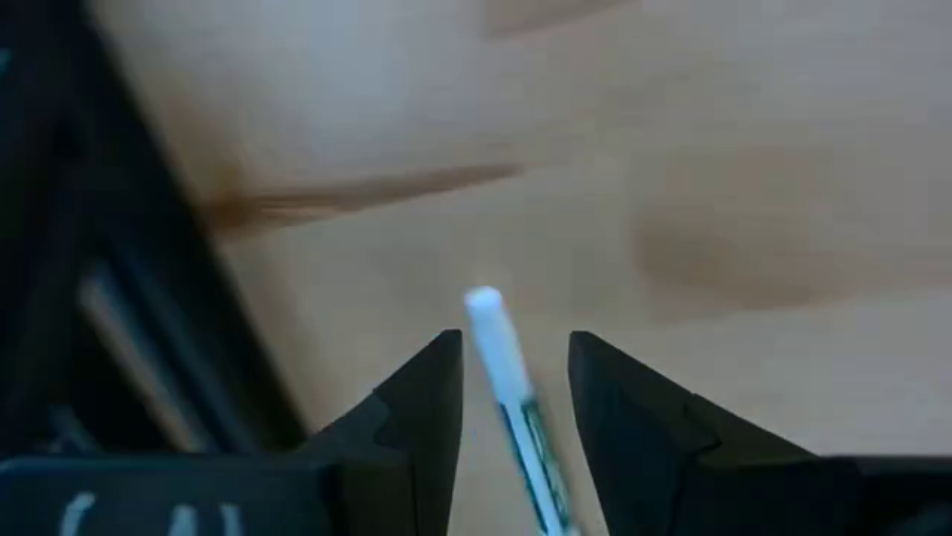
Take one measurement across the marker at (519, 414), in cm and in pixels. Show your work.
Real size ~ 1.2 cm
Opposite edges: (502, 420), (538, 408)
Size in pixels = sqrt((538 - 502)**2 + (420 - 408)**2) = 38 px
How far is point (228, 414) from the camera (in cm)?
14.4
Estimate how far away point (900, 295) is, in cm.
10.8
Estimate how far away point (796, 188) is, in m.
0.101
